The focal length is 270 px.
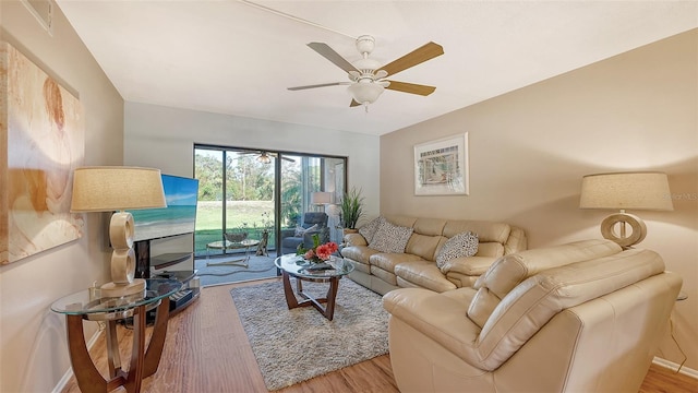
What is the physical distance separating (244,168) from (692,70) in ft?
16.3

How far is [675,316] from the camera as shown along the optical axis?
2.13 meters

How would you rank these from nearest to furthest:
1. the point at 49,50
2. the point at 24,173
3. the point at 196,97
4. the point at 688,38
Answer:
the point at 24,173 < the point at 49,50 < the point at 688,38 < the point at 196,97

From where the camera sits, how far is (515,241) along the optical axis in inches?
120

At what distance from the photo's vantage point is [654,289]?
4.37ft

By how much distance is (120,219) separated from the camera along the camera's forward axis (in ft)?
5.64

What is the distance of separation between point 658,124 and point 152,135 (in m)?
5.36

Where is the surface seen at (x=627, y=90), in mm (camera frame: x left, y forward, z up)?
(-2425, 2361, 925)

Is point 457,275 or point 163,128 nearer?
point 457,275

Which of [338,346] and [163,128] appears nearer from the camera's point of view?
[338,346]

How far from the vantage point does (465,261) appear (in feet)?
9.30

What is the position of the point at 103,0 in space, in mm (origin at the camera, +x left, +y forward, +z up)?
(1574, 1736, 1253)

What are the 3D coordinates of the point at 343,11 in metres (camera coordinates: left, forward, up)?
(0.04, 1.80, 1.23)

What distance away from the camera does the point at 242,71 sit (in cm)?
270

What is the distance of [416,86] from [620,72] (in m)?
1.83

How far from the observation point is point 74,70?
2.05 metres

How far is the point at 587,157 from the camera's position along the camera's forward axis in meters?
2.61

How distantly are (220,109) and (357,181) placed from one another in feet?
8.62

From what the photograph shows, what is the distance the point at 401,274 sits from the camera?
10.5 ft

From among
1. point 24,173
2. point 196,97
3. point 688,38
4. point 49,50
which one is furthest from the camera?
point 196,97

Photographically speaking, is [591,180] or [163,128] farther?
[163,128]

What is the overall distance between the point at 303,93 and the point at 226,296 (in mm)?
2760

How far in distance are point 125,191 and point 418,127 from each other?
4.03 m
